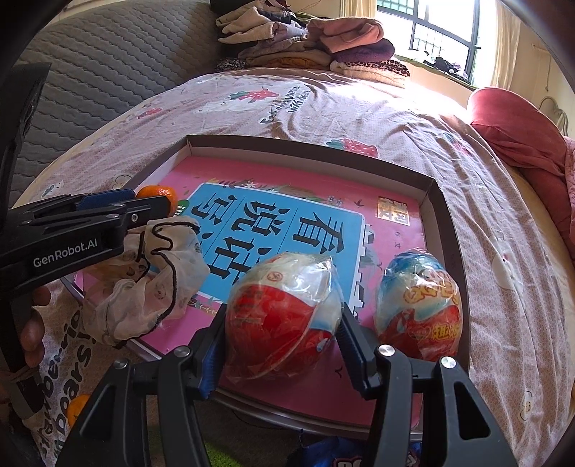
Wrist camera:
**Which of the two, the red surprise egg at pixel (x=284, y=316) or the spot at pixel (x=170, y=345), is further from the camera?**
the spot at pixel (x=170, y=345)

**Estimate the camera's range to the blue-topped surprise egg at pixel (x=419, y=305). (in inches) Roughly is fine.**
3 in

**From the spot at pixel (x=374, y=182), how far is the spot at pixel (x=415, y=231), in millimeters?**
69 mm

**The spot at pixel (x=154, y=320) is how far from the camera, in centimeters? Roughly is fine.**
9 cm

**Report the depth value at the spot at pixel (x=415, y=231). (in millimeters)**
173 mm

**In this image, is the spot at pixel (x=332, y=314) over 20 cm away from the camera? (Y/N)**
N

